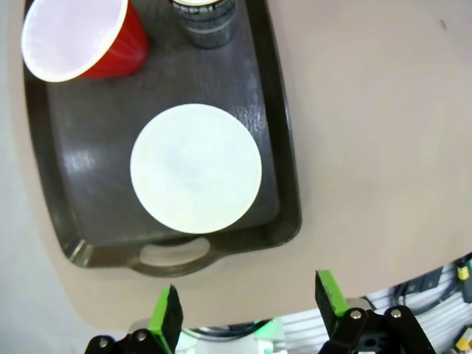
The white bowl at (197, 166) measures 11.3 centimeters across.
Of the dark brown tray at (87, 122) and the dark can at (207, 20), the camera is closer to the dark can.
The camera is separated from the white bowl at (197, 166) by 22.7 centimeters.
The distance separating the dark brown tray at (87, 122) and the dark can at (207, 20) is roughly 18.2 centimeters.
